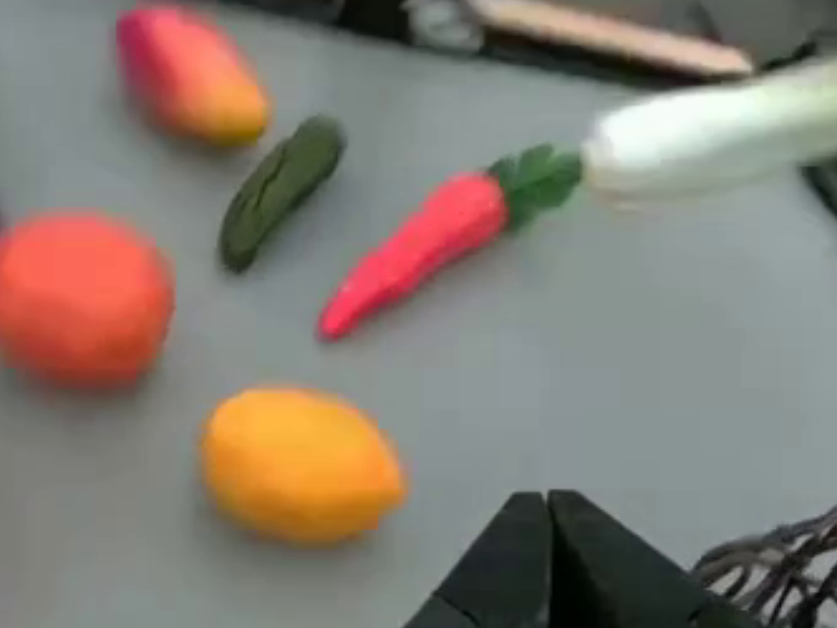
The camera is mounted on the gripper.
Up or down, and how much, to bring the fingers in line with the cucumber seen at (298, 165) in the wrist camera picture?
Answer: 0.9 centimetres up.
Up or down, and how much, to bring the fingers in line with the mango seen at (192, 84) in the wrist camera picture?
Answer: 5.2 centimetres up.
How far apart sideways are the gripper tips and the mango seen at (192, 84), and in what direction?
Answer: 16.3 centimetres left.
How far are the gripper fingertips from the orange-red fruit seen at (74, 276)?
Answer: 26.3 centimetres.
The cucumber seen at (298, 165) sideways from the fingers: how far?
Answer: 10.3 centimetres left.
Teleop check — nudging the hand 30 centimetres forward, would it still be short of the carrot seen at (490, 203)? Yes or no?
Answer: Yes.
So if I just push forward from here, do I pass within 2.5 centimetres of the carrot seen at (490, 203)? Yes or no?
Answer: Yes.
